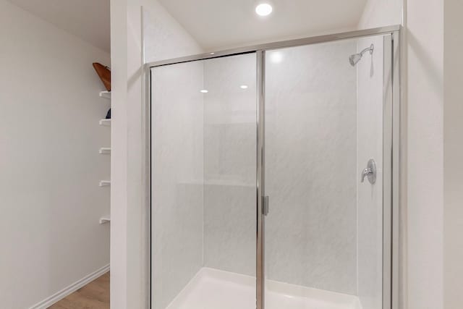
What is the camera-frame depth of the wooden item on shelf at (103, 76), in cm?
235.0
